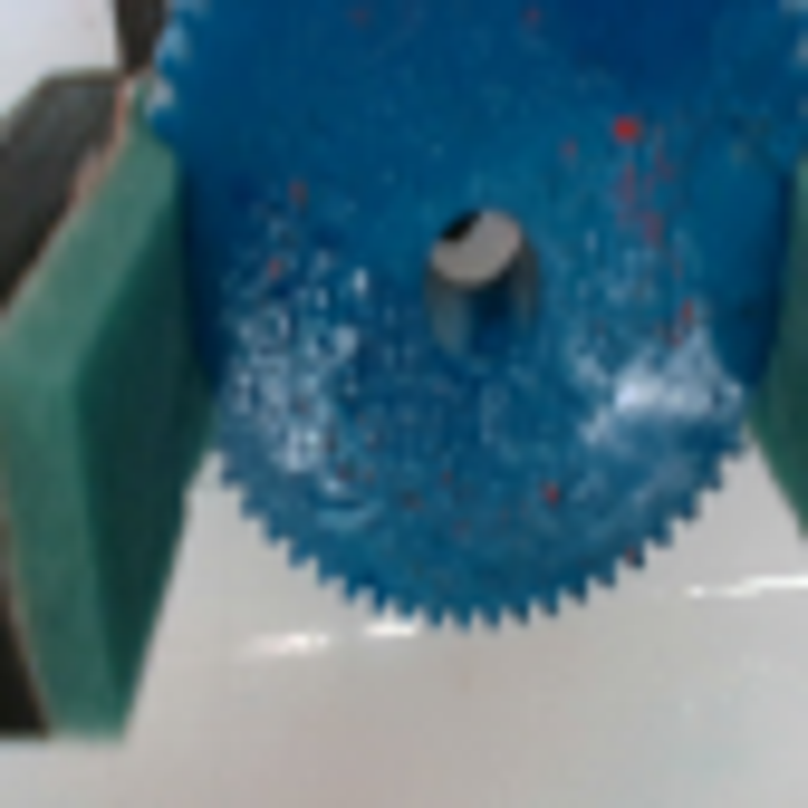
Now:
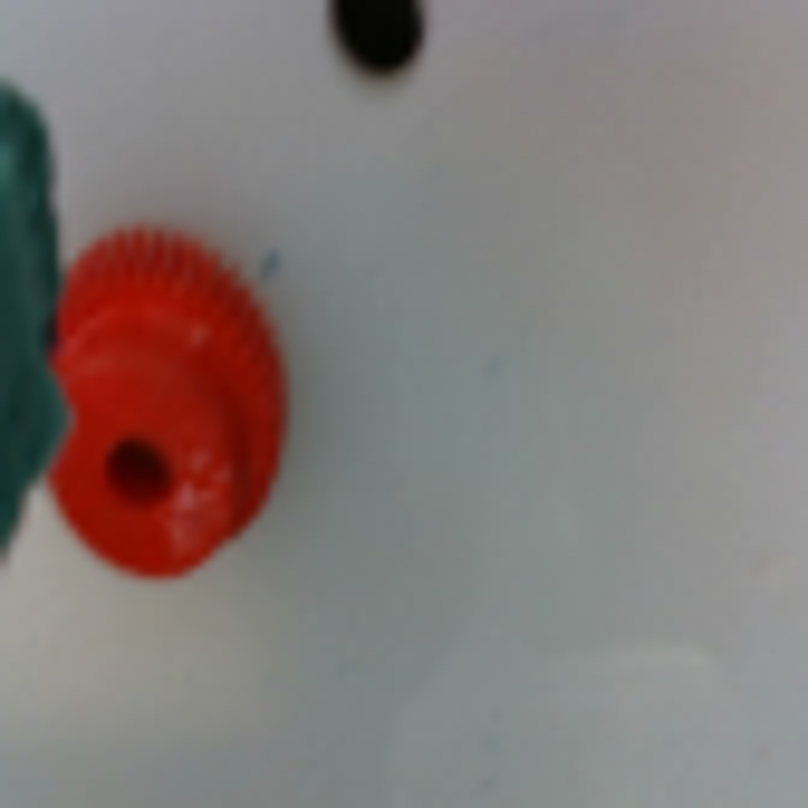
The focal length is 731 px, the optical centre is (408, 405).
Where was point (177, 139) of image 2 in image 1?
out of view
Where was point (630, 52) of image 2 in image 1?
out of view
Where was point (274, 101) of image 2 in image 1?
out of view
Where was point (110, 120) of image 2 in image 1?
out of view
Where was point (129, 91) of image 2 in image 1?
out of view
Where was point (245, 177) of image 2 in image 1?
out of view
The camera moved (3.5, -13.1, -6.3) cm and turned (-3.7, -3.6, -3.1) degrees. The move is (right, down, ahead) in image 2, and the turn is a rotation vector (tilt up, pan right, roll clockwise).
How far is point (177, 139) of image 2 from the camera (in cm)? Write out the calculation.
In image 1: out of view, so can't triangulate
Depth by eye ≈ 26.0 cm
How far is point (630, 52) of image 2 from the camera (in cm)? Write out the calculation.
In image 1: out of view, so can't triangulate
Depth by eye ≈ 24.1 cm
